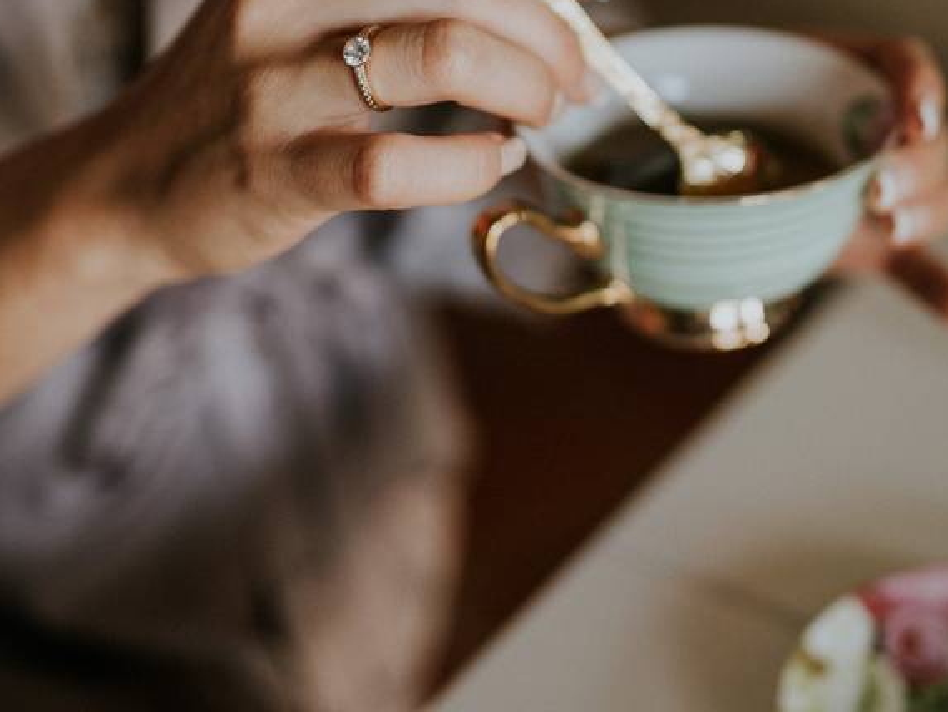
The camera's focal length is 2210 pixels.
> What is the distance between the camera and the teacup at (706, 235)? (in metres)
0.561
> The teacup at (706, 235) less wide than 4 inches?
Yep.
